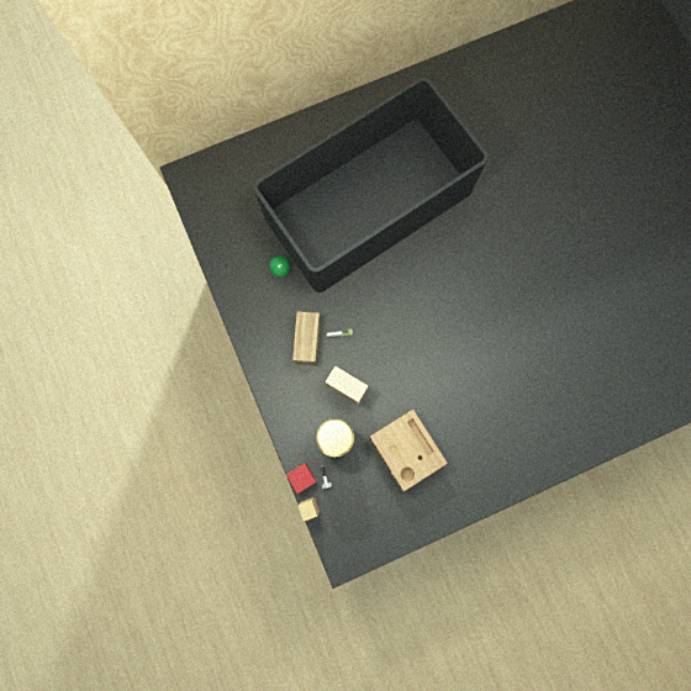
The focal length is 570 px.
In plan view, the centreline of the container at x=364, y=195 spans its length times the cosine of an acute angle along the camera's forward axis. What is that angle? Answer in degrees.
58

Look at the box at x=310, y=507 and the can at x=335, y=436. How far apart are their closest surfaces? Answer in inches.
3.3

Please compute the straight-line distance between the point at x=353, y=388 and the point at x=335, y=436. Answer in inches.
3.9

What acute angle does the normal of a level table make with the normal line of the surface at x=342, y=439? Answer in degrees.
0

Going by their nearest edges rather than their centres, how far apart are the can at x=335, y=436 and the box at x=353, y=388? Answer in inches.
1.7

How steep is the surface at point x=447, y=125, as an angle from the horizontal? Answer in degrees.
90

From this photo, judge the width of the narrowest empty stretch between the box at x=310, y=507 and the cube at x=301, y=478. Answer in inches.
0.7

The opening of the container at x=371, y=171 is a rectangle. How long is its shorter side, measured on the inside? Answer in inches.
7.8

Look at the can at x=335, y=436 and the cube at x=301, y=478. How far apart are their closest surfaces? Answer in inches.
1.6

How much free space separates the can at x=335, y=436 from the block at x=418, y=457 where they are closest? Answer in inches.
1.2

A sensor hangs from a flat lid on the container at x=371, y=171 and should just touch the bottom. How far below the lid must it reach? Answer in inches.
5.2

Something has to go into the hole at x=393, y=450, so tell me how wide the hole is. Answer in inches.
0.8

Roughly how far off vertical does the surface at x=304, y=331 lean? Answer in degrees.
90

